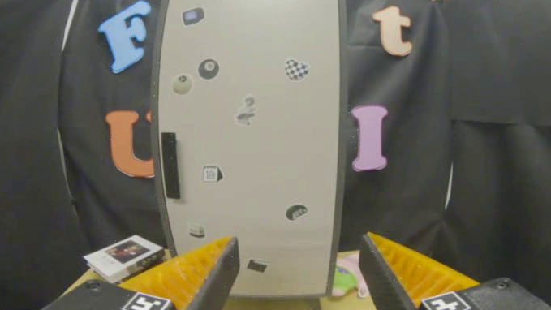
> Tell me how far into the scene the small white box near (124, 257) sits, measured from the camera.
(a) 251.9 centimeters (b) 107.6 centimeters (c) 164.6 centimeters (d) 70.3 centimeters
(d) 70.3 centimeters
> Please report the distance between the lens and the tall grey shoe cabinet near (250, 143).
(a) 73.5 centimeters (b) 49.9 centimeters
(b) 49.9 centimeters
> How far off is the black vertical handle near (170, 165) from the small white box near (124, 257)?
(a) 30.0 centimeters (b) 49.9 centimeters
(b) 49.9 centimeters
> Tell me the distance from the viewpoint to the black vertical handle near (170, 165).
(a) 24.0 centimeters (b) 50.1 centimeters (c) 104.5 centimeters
(b) 50.1 centimeters
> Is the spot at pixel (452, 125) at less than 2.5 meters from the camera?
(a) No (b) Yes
(b) Yes
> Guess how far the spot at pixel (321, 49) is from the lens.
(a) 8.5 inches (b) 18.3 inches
(b) 18.3 inches
